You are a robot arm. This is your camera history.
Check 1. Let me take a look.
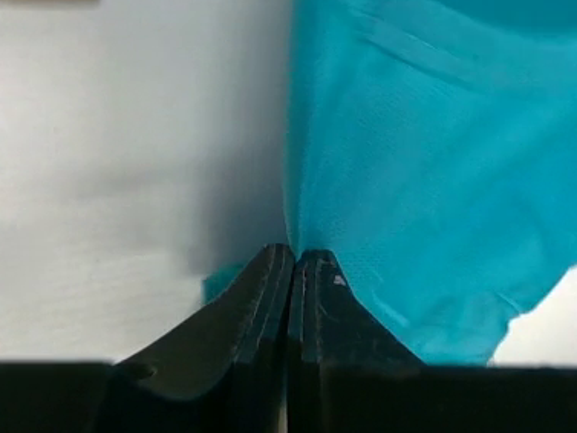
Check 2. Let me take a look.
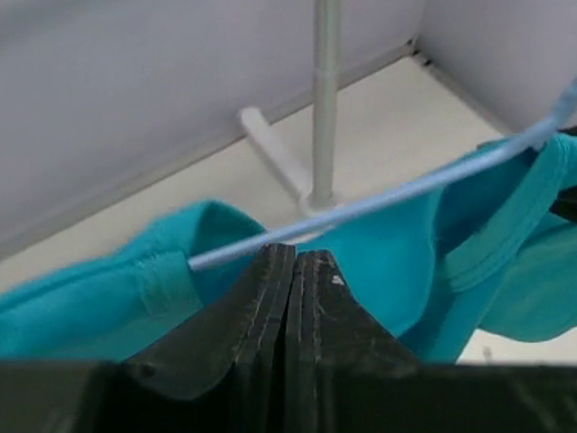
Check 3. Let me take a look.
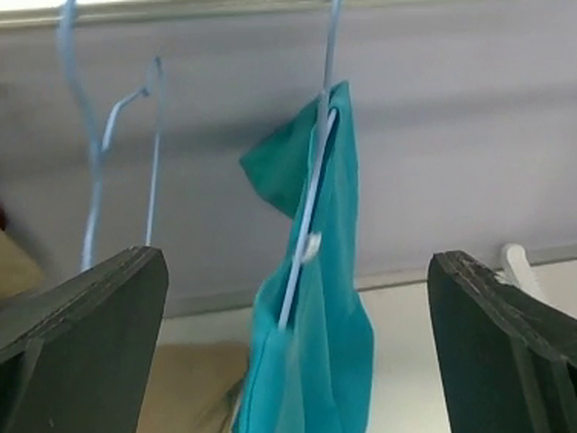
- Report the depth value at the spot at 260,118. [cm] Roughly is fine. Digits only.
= 61
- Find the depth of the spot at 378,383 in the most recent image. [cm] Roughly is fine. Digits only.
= 72
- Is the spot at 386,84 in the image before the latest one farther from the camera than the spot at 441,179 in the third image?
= Yes.
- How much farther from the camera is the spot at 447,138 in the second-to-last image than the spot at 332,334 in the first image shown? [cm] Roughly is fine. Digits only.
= 75
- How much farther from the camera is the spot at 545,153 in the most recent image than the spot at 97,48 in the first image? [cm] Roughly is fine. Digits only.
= 54
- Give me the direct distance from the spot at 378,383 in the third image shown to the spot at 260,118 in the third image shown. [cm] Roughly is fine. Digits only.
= 35
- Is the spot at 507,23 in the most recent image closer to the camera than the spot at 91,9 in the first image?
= No.
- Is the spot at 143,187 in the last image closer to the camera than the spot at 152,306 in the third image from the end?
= No.
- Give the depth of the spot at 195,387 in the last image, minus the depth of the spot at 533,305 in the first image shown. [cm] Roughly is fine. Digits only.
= 39
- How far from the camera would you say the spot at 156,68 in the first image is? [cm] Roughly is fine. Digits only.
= 20
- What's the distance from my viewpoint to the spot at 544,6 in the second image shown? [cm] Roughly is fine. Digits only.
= 74
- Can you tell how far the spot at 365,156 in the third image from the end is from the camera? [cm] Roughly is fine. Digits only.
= 21
